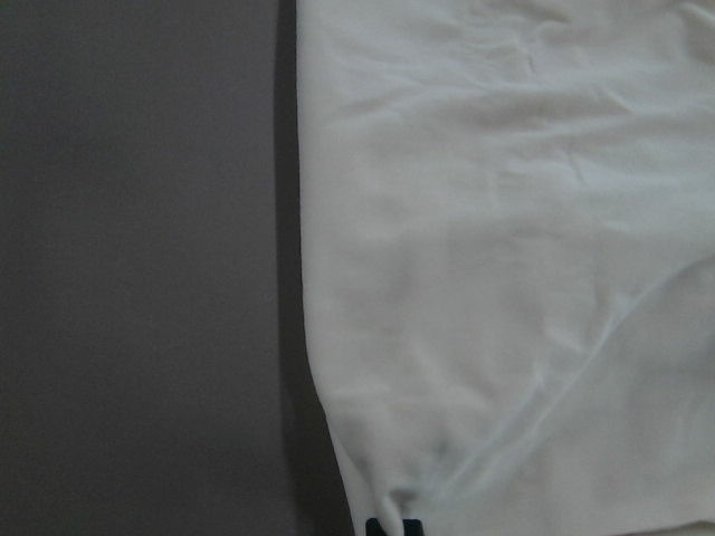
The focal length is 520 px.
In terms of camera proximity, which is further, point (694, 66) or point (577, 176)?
point (694, 66)

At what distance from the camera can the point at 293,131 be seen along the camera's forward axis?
18.5cm

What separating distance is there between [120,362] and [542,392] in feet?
0.447

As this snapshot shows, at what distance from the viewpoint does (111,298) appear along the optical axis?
0.529 feet

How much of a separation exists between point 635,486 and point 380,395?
3.86 inches

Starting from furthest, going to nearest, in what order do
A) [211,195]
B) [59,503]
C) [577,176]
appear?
[577,176] → [211,195] → [59,503]

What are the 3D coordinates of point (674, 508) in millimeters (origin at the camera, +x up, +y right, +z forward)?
(-83, 111, 181)

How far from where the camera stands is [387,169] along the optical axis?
0.604 ft

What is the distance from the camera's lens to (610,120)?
20.9cm

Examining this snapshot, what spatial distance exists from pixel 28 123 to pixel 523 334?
7.02 inches

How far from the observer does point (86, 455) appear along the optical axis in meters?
0.151

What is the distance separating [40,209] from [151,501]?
0.096 m

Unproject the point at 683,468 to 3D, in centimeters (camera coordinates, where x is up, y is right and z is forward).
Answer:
(-7.1, 11.6, 18.5)

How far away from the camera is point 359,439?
15.7cm

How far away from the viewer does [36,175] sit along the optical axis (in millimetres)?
164

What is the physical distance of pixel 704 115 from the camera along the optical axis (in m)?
0.220

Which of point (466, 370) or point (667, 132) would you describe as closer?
point (466, 370)

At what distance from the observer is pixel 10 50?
0.171 m

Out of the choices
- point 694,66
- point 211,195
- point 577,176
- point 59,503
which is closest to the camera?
point 59,503

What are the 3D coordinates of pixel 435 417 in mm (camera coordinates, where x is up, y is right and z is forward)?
(-46, 24, 163)

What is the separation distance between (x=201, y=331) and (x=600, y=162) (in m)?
0.162

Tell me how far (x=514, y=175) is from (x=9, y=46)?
0.590ft

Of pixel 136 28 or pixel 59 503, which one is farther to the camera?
pixel 136 28
